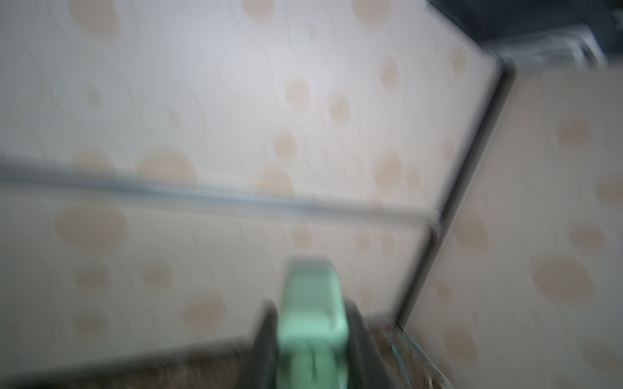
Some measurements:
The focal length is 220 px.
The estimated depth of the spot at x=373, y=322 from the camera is 87 centimetres.
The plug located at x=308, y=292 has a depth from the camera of 9 centimetres.
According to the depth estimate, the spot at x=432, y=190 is 77 centimetres from the camera.
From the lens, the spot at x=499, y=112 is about 71 centimetres away.
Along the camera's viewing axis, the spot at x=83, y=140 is 37 centimetres out.
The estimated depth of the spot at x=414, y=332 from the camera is 88 centimetres.
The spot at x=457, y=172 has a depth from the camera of 78 centimetres.
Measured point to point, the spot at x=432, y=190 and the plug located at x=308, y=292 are 81 centimetres apart.
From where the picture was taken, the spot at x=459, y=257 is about 76 centimetres away.
